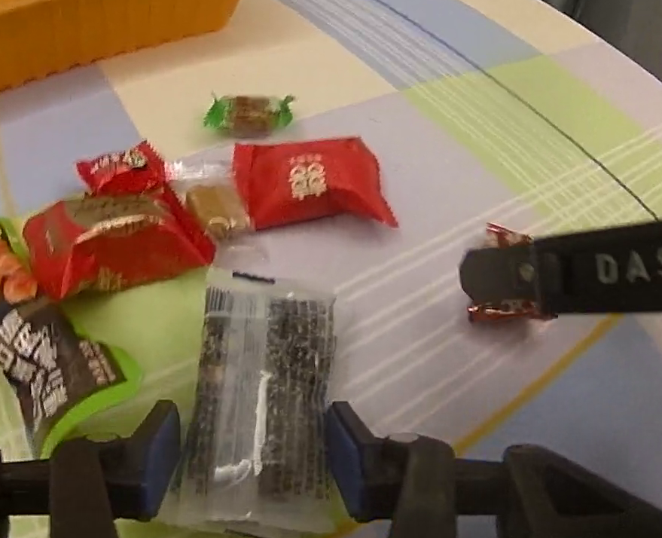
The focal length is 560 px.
What's the range from the camera to the point at (501, 428)? [cm] A rough figure will do.
18
Estimate the distance between the camera and the big red packet at (313, 181). [cm] A rough figure will do.
22
Tell me how far into the scene the green candy at (250, 113) sits, measured from the camera. [cm] A rough figure will do.
26
The orange tray at (42, 19) vs the point at (222, 444): is the first one farther from the camera? Write 1 for yes and 0 for no.
1
How far back from the lens is the point at (184, 458)? [cm] A rough figure will do.
14
What depth does the camera see the point at (284, 436) at? [cm] A rough figure will do.
14
